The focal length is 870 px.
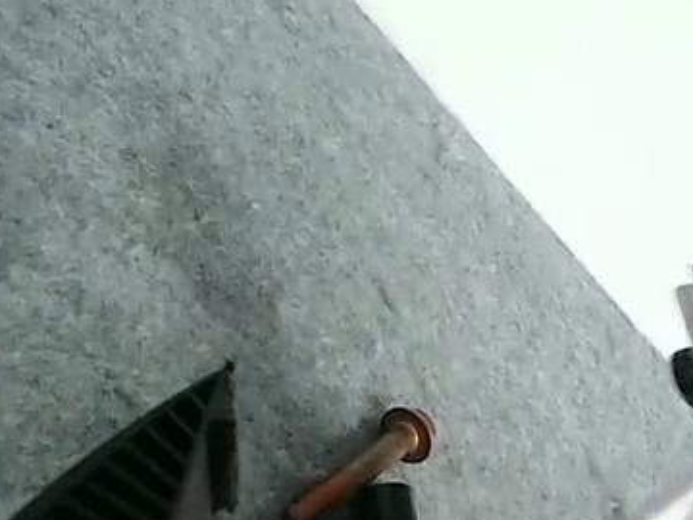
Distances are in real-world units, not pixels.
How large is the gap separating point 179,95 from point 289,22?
0.329ft

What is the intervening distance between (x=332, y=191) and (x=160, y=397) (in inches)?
5.40

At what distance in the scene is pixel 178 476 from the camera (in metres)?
0.111

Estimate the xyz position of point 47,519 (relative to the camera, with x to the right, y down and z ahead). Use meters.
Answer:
(-0.034, 0.030, 0.098)

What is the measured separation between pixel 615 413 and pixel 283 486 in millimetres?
263

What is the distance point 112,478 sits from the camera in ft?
0.350

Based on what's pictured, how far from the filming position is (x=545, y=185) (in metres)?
0.495

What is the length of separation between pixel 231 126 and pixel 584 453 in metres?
0.232

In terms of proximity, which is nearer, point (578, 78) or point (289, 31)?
point (289, 31)

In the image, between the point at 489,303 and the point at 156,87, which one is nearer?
the point at 156,87

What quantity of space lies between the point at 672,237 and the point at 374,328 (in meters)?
0.249

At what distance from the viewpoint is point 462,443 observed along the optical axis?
34.0 cm

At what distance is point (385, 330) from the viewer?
1.092 ft

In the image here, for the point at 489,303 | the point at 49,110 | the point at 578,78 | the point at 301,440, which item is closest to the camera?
the point at 49,110

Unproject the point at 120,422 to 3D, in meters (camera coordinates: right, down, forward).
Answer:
(-0.058, 0.042, 0.219)

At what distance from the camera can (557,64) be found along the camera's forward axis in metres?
0.447

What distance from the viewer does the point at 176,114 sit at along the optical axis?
0.292 meters

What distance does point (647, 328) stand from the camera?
0.547 meters

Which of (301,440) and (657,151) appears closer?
(301,440)

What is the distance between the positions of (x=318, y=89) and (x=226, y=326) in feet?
0.477

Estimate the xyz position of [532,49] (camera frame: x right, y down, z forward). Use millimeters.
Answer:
(93, -105, 444)

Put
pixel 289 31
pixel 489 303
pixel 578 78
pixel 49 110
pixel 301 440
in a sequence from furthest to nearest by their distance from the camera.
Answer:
1. pixel 578 78
2. pixel 489 303
3. pixel 289 31
4. pixel 301 440
5. pixel 49 110

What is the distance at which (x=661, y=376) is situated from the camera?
54.1 cm
